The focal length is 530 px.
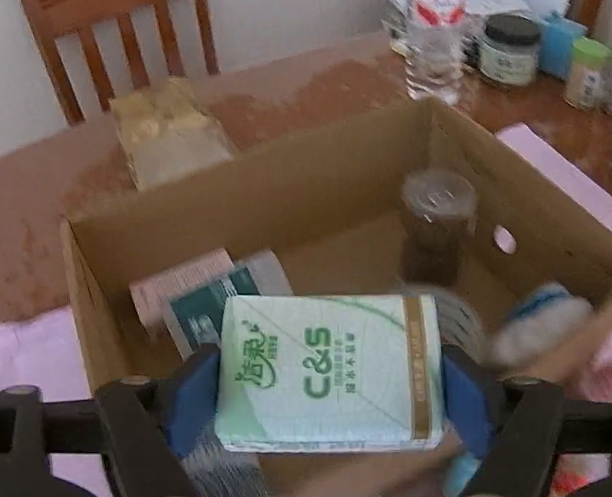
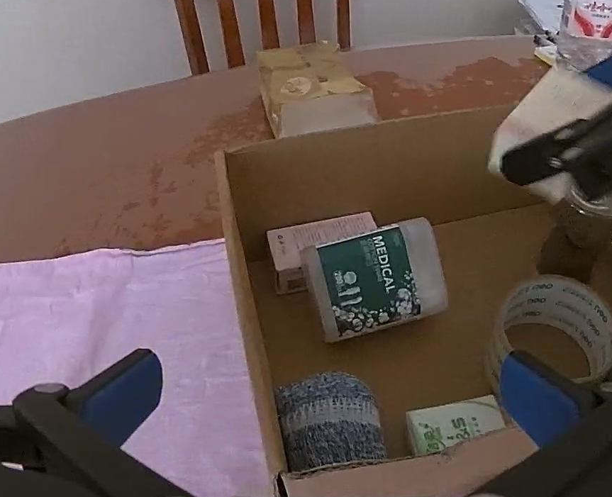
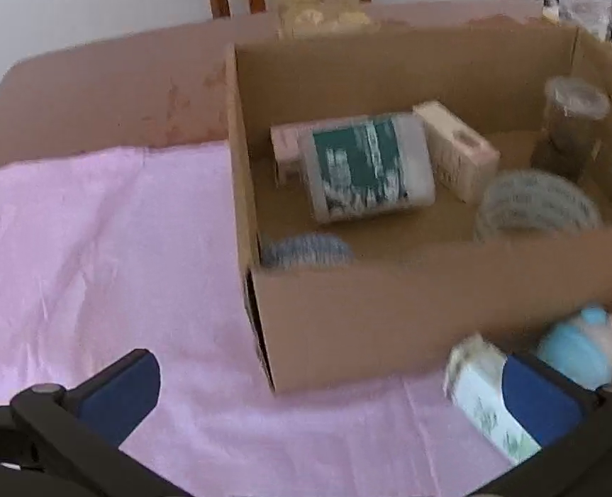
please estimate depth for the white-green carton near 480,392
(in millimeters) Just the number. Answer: 230
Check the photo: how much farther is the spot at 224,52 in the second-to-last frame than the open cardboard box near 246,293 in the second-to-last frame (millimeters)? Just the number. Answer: 791
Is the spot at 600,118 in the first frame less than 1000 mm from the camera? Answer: Yes
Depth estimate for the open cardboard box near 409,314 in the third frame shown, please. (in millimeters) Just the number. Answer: 228
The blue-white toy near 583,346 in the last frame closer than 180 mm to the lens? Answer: No
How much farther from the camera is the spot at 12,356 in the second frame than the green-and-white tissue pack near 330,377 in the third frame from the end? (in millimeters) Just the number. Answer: 204
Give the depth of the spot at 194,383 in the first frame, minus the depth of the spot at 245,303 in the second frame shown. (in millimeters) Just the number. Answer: -126
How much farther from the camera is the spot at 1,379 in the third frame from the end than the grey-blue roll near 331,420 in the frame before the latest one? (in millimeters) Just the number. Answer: 89
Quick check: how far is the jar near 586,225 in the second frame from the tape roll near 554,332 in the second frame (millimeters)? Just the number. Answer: 79
